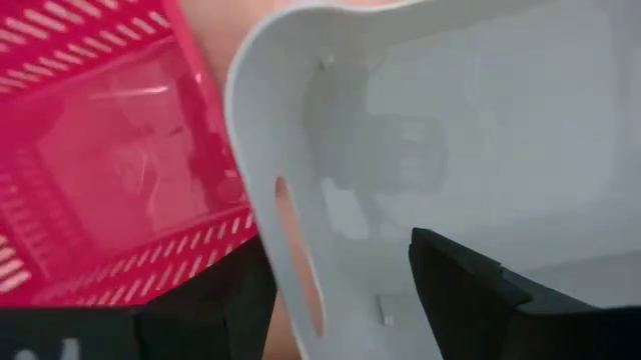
(1) How far do I need to slide sideways to line up with the white basket at (437, 114) in inches?
Solution: 1.7 in to the right
(2) In its own camera frame, must the tool tip rise or drop to point straight at the white basket at (437, 114)?
Solution: up
(3) how far r the fingers from the red basket at (125, 213)
In inches, please.
Solution: around 5.0 in
